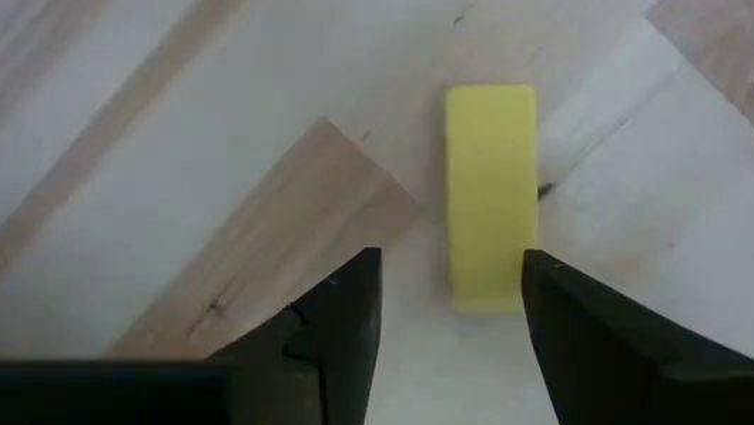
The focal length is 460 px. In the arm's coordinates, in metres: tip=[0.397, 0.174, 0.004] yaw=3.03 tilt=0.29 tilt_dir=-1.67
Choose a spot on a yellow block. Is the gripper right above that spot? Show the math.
Yellow block: at (492, 186)
Where the gripper would land: (452, 262)
Error right in the image ≈ 0.009 m
Error up in the image ≈ 0.019 m
Image right, in the arm's axes = (cos(yaw), sin(yaw)) = (cos(3.03), sin(3.03)) = (-0.994, 0.111)
Image up, in the arm's axes = (-sin(yaw), cos(yaw)) = (-0.111, -0.994)
Move = error right · image right + error up · image up = 0.009 · (-0.994, 0.111) + 0.019 · (-0.111, -0.994) = (-0.011, -0.018) m
Goal = tip + move = (0.397, 0.174) + (-0.011, -0.018) = (0.386, 0.156) m
Length of the move = √((-0.011)² + (-0.018)²) = 0.021 m
Lined up (within 0.02 m)? 0.021 ≥ 0.02, so no
